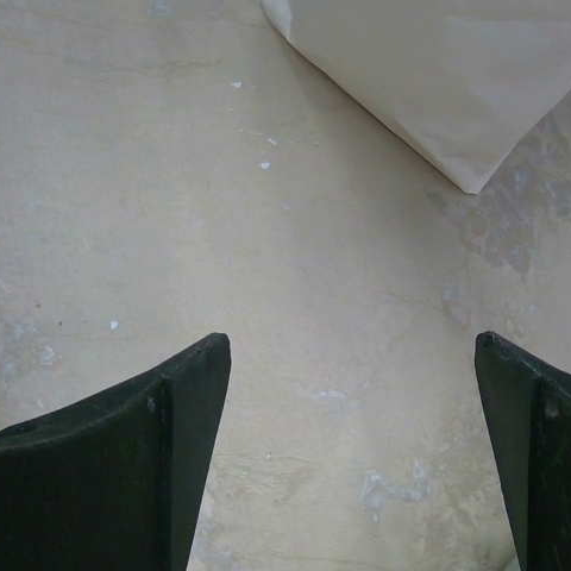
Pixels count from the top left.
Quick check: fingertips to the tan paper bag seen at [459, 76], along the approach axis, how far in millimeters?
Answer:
About 206 millimetres.
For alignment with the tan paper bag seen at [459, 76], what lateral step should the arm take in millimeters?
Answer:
Right: 67 millimetres.
